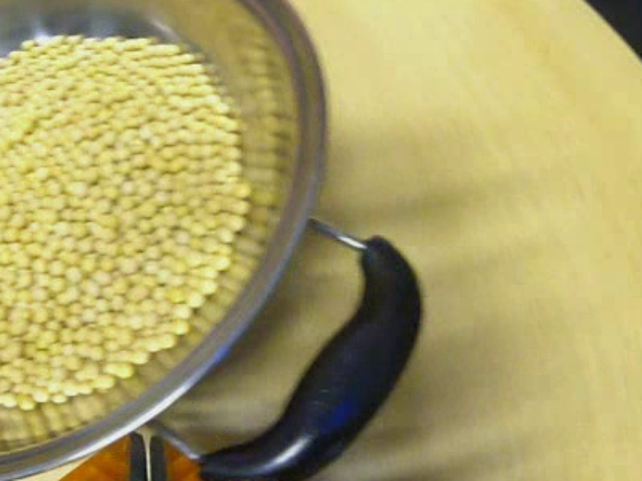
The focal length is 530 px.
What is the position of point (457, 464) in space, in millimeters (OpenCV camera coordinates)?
(57, 88, 176)

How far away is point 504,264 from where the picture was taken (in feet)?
0.702

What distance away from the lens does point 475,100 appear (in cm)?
25.5

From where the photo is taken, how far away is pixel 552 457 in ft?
0.585

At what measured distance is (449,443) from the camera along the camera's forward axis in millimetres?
179

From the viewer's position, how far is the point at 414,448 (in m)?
0.177

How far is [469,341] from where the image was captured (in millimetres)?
198

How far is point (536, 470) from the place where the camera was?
0.176m

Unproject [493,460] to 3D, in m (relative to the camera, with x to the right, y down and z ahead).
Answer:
(0.072, 0.088, 0.177)

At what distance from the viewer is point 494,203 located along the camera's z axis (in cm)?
22.7

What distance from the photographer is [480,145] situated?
24.2 cm
